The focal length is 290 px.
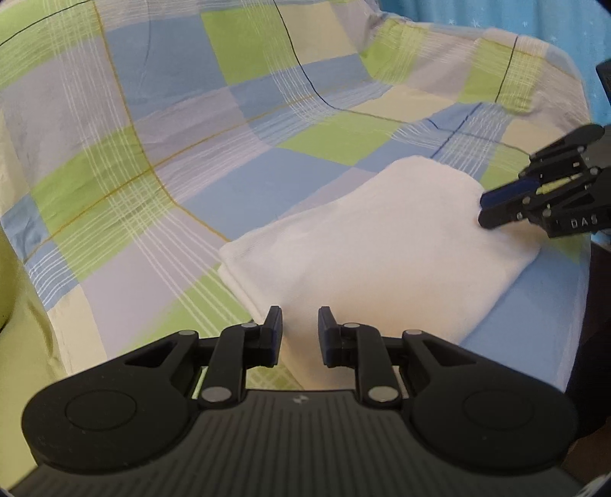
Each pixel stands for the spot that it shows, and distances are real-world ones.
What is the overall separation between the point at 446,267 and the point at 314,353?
111 millimetres

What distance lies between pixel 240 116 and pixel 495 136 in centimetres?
39.8

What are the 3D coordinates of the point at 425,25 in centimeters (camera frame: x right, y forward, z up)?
(28.3, 45.5, 49.0)

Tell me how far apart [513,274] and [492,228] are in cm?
4.5

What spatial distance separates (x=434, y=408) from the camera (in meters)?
0.052

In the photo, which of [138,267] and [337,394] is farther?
[138,267]

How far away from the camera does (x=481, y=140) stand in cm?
32.8

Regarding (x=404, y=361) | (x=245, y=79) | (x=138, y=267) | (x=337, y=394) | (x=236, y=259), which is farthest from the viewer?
(x=245, y=79)

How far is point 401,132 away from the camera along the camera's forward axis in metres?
0.375

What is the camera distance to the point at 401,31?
0.492 m

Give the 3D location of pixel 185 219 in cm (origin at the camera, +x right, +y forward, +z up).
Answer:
(-13.5, 31.8, 2.8)

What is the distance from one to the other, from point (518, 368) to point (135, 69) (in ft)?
1.661

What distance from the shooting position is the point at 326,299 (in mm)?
176

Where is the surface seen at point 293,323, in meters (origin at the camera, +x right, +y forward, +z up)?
(-0.004, 0.168, -0.049)

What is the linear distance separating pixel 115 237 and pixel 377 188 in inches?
12.40

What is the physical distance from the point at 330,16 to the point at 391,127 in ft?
1.099

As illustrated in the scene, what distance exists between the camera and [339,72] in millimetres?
525

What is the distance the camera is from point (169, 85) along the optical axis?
1.075 ft

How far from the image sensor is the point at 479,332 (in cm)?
16.0

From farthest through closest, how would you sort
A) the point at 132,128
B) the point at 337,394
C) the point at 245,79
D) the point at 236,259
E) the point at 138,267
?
the point at 245,79, the point at 132,128, the point at 138,267, the point at 236,259, the point at 337,394

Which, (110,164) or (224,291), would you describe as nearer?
(224,291)

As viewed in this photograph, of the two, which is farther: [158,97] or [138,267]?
[158,97]

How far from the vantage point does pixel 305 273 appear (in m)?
0.198
